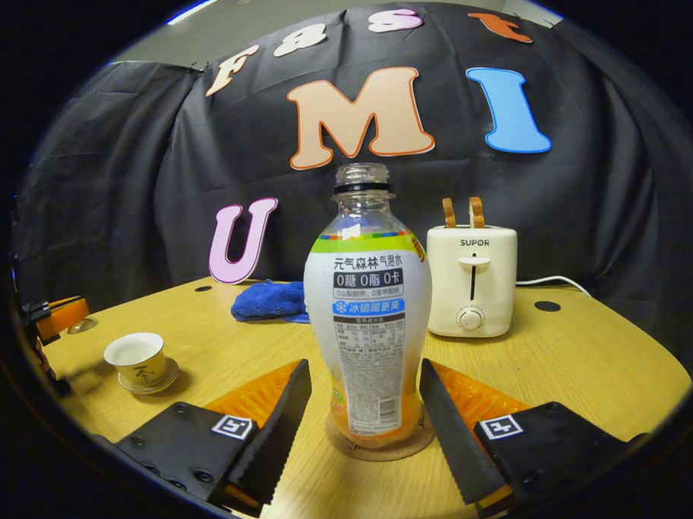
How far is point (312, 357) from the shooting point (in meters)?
0.295

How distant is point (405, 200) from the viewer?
55.3cm

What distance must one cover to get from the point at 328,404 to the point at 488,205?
52.7cm

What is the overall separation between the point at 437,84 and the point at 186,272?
1.101 metres

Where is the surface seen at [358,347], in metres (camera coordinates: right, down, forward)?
(0.005, 0.044, 0.101)

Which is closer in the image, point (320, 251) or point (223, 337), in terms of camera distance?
point (320, 251)

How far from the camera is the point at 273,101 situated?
61.9 cm

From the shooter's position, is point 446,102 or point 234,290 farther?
point 234,290

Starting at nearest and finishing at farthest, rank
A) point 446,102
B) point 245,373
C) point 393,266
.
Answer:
point 393,266 → point 245,373 → point 446,102

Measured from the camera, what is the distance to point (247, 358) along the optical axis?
288 millimetres

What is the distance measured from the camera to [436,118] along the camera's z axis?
0.466 meters

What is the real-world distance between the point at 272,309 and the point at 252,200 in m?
0.470

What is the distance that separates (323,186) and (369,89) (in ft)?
1.132

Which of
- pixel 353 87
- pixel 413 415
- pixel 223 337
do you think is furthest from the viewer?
pixel 353 87

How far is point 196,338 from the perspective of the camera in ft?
1.164

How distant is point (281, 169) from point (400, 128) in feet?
1.182

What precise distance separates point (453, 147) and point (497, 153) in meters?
0.106

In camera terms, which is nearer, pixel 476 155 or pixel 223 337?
pixel 223 337

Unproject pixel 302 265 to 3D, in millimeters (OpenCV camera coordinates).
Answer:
(-130, 20, 701)

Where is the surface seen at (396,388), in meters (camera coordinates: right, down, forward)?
(0.025, 0.078, 0.111)

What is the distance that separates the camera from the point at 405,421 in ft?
0.398

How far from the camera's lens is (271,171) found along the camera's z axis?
2.199 ft

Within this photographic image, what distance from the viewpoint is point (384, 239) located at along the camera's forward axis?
3.98 inches
